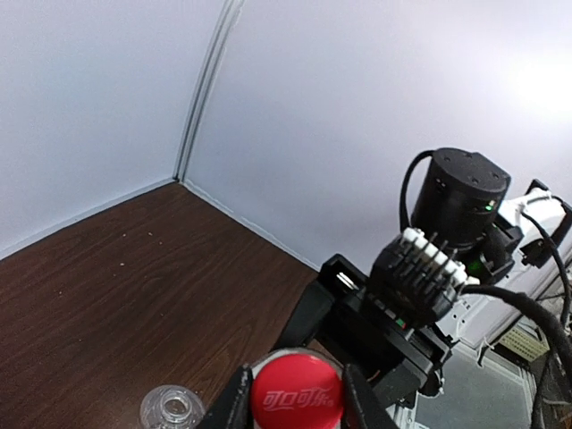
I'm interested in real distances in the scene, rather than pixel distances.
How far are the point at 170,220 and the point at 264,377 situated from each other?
2.136 feet

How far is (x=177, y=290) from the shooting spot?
521mm

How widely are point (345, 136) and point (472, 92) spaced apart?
0.303 meters

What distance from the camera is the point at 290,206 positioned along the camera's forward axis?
0.771 meters

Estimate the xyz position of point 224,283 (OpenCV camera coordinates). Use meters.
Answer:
(-0.138, 0.120, 0.584)

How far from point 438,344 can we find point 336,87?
60.1 centimetres

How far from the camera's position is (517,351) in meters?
0.745

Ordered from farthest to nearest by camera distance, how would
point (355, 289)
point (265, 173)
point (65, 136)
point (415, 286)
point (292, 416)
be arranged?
point (265, 173) > point (65, 136) > point (355, 289) > point (415, 286) > point (292, 416)

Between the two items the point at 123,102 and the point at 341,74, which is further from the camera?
the point at 341,74

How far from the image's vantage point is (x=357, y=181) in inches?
26.88

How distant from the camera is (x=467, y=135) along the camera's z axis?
0.548 metres

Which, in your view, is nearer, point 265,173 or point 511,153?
point 511,153

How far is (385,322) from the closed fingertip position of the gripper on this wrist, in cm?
8.8

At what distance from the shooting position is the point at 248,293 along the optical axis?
59.0 cm

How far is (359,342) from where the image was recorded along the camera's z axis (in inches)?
6.87

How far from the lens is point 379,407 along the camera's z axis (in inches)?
2.57

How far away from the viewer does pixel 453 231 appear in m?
0.183

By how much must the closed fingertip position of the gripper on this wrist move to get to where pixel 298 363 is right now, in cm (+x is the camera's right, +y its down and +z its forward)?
(0.0, -1.0, -0.7)

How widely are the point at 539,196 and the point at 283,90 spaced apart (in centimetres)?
57.8

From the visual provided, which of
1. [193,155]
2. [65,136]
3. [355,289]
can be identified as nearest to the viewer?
[355,289]

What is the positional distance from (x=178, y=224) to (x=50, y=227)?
0.982 ft

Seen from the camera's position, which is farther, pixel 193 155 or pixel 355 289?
pixel 193 155

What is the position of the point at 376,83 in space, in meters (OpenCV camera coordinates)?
(0.179, -0.304, 0.588)

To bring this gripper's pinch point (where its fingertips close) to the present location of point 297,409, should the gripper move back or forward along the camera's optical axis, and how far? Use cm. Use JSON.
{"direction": "back", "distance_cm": 1.7}

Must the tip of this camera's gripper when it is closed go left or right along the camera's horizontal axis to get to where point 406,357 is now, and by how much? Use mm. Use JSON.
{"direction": "right", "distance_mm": 62}

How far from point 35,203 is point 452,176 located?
0.655 metres

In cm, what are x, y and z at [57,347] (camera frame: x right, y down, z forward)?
(-35.1, 18.3, 32.7)
